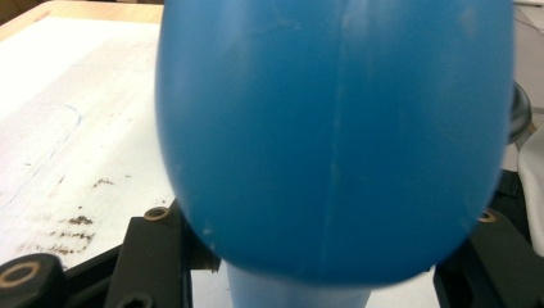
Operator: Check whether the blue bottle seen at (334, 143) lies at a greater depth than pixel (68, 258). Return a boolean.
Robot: false
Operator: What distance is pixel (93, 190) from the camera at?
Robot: 8.3 inches
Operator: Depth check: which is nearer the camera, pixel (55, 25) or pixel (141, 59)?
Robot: pixel (141, 59)
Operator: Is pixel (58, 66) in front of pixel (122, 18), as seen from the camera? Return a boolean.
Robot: true
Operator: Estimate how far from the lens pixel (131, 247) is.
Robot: 2.6 inches
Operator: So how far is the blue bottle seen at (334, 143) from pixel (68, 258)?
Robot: 7.9 inches
